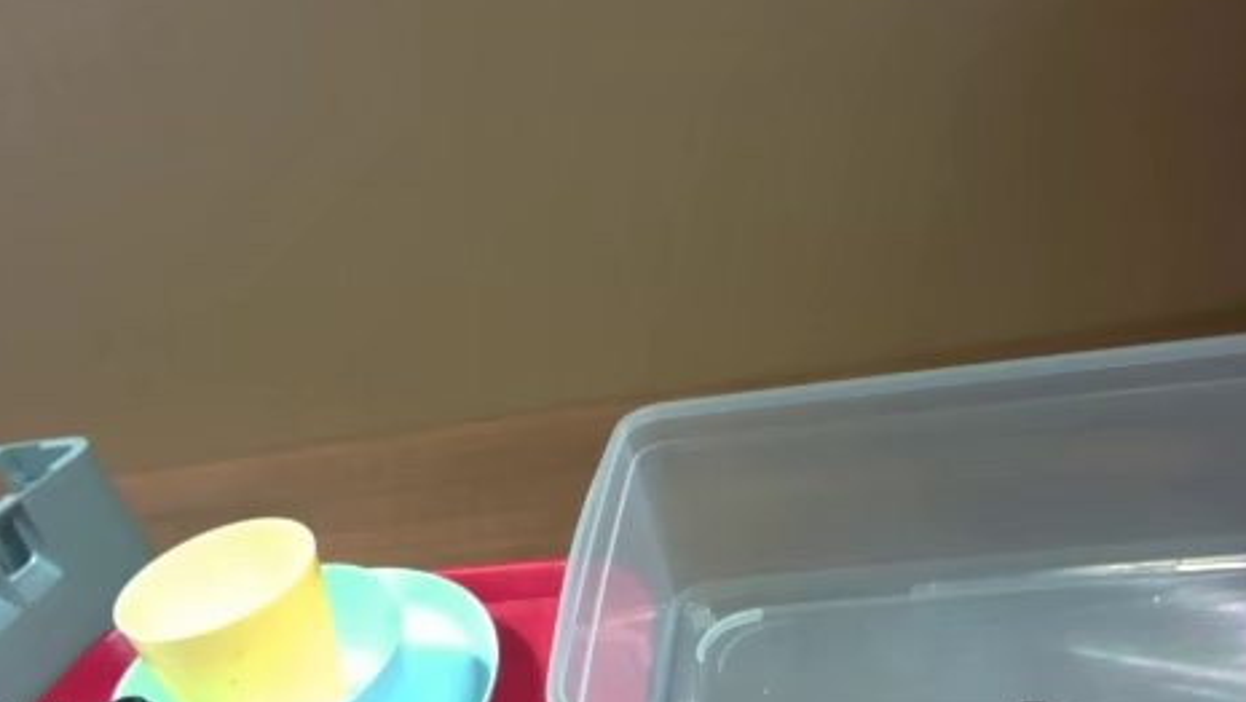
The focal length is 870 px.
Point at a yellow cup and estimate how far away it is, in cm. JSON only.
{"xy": [226, 622], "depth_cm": 29.7}
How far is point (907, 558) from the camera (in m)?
0.38
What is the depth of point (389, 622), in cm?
34.5
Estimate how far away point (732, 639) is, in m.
0.37
